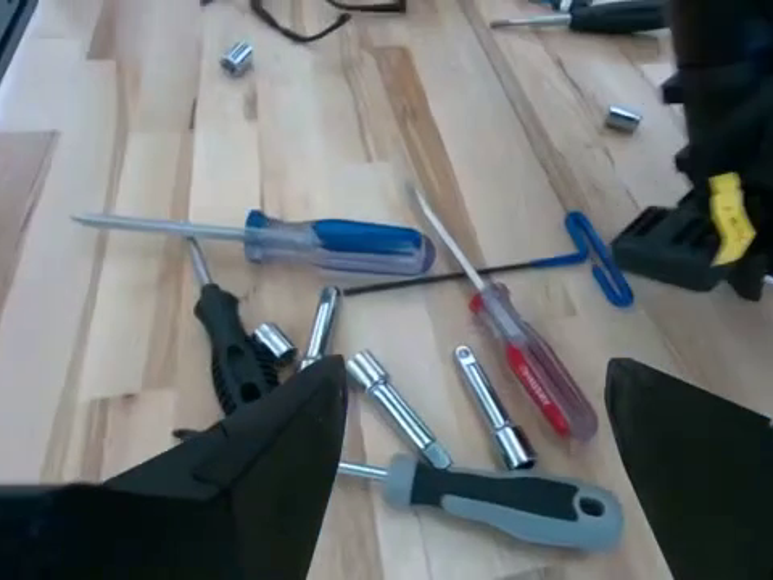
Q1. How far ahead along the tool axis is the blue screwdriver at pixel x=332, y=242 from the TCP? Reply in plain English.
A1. Along the tool axis, the blue screwdriver at pixel x=332, y=242 sits beyond the tool tip by 19.3 cm.

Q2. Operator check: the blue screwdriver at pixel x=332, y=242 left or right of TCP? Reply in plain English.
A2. The blue screwdriver at pixel x=332, y=242 is positioned to the gripper's left.

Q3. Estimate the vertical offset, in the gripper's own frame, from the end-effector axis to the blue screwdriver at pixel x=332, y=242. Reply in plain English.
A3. The TCP, moving up or down in the tool frame to center on the blue screwdriver at pixel x=332, y=242, needs to go 2.1 cm down.

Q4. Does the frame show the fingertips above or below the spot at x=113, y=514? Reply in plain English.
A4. The fingertips appear above the spot at x=113, y=514 in the frame.

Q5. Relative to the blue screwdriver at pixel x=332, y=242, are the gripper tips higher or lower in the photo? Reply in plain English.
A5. The gripper tips are lower in the photo.

